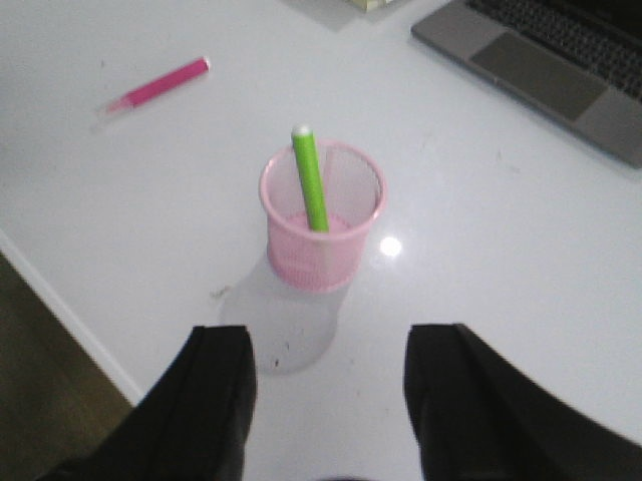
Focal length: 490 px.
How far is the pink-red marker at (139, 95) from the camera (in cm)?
49.8
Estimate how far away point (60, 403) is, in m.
1.100
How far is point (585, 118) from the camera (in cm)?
53.1
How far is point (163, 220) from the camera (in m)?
0.437
